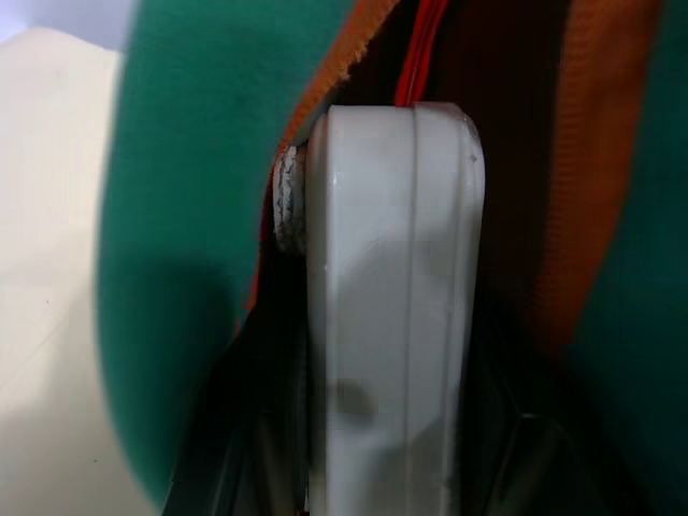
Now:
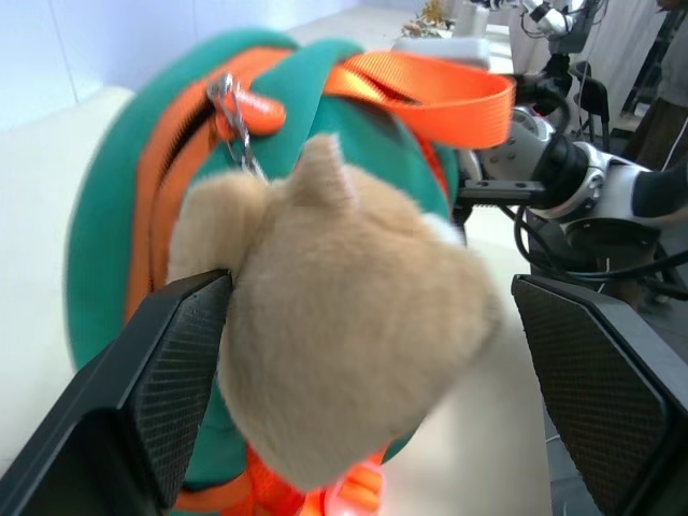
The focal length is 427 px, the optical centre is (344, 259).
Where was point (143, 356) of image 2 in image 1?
on the gripper
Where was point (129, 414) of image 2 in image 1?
on the gripper
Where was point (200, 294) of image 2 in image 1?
on the gripper
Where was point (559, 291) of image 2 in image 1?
on the gripper
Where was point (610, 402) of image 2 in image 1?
on the gripper
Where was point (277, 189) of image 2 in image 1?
out of view
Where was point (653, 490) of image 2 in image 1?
on the gripper
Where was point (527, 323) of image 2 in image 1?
on the gripper
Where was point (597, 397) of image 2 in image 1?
on the gripper
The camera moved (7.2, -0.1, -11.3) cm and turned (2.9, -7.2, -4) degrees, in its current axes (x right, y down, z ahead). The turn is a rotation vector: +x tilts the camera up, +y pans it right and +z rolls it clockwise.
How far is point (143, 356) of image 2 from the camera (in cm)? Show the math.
Same point in image 1: it moves with the camera, so can't triangulate
Depth ≈ 6.2 cm
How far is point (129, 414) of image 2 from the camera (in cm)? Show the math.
Same point in image 1: it moves with the camera, so can't triangulate
Depth ≈ 5.7 cm
